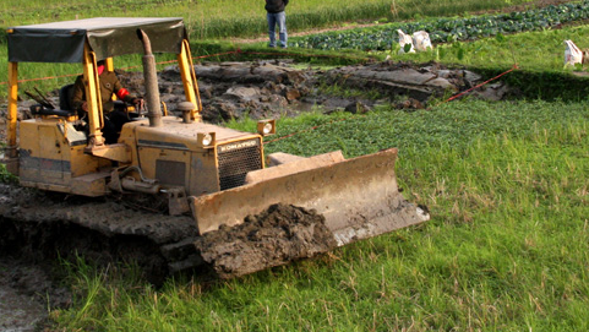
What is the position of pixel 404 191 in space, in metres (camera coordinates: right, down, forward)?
(1.05, 0.24, 9.83)

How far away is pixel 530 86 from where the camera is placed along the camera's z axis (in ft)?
47.9

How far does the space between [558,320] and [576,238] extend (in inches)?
61.5

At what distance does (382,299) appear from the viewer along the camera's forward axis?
7369 millimetres

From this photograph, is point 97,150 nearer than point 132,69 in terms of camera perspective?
Yes

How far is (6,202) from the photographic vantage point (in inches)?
378

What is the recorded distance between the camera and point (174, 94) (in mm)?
16045

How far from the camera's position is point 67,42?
28.0 ft

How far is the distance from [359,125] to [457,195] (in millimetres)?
3297

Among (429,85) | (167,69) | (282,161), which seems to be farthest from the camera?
(167,69)

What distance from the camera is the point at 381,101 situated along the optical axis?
1497cm

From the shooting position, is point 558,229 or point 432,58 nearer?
point 558,229

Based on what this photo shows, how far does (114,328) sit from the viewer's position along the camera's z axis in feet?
23.2

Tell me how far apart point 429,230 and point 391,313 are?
1804 millimetres

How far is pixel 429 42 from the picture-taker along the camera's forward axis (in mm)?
17886

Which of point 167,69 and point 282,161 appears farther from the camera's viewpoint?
point 167,69

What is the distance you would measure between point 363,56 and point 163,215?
9.42 m

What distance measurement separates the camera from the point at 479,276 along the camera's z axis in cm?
770

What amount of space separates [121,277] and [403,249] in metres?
2.30

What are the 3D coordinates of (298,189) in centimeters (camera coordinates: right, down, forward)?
(3, 18, 813)

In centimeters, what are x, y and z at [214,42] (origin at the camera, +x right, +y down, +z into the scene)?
(-155, -241, 1977)

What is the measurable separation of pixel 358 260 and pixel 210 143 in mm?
1520

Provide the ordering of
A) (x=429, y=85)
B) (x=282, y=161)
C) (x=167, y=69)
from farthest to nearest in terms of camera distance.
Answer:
(x=167, y=69)
(x=429, y=85)
(x=282, y=161)
